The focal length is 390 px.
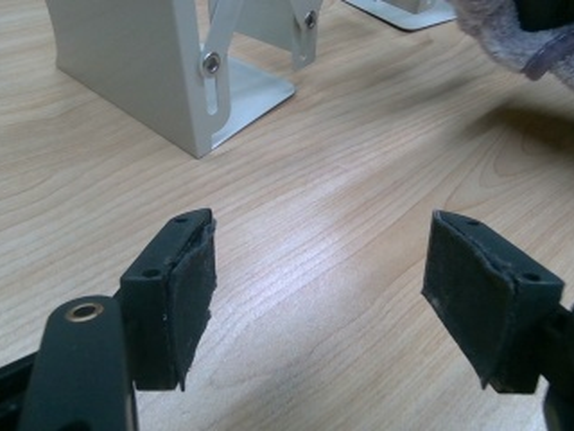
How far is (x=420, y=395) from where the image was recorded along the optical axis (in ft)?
0.42

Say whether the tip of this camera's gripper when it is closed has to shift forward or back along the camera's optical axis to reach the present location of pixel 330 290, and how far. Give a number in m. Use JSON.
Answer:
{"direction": "forward", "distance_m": 0.038}

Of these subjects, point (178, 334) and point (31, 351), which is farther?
point (31, 351)

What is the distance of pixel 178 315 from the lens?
0.07 metres

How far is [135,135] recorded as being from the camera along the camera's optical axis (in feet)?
0.69

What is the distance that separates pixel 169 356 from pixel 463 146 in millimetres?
202

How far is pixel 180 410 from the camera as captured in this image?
12.0 centimetres

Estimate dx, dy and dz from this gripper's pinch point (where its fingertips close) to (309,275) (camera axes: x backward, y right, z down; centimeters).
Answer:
(-4.2, 0.0, 1.6)

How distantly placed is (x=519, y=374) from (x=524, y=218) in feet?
0.44

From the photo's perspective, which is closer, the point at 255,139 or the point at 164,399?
the point at 164,399

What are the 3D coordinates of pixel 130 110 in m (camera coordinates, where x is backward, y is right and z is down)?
(-0.217, -0.088, -0.059)

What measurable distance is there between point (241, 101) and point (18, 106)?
0.13 meters

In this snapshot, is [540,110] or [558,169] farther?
[540,110]

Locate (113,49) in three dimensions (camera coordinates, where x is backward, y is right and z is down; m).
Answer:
(-0.190, -0.085, -0.081)

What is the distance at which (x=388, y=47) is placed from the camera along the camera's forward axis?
294 mm

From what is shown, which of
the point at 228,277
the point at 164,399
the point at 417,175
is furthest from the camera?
the point at 417,175

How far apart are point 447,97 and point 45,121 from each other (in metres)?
0.24

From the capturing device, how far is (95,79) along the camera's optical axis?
22.2cm

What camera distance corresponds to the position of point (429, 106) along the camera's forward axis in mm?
243

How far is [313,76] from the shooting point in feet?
0.85

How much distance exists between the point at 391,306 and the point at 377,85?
0.16 meters

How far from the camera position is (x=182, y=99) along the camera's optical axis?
0.570 ft

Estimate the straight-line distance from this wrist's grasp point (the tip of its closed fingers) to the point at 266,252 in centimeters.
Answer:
5.2

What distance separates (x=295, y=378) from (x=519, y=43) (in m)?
0.17

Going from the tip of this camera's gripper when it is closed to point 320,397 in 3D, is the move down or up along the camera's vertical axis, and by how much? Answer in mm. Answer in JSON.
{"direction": "down", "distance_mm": 51}

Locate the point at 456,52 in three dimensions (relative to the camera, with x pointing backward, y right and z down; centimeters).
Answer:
(-29.6, 12.9, -12.4)

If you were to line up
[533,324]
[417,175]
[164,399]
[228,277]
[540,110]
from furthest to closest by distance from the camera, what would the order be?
[540,110] > [417,175] > [228,277] > [164,399] > [533,324]
